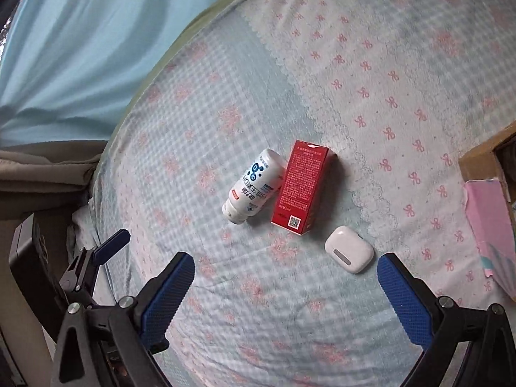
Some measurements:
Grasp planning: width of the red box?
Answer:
~4.3 cm
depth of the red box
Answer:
~24.9 cm
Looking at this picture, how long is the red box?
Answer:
~10.3 cm
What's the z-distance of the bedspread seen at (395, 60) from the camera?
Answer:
~22.0 cm
